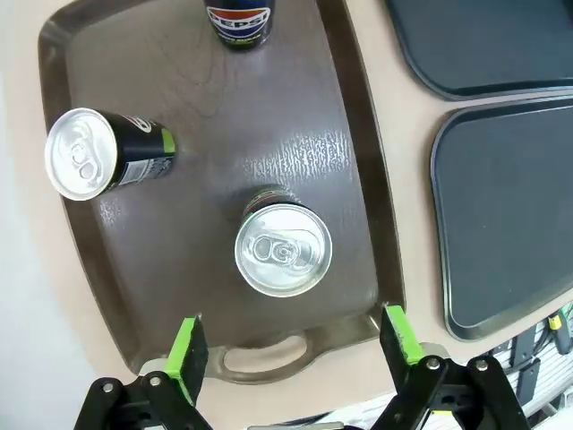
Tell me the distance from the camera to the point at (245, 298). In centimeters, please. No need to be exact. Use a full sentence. Relative to the camera, the point at (245, 298) sits at a depth of 30 cm.
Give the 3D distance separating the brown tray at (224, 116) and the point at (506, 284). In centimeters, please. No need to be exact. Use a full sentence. The 3D distance between the brown tray at (224, 116) and the point at (506, 284) comes to 37 cm.
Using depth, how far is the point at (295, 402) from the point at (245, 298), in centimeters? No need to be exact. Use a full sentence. The straight-line distance between the point at (295, 402) and the point at (245, 298) is 15 cm.
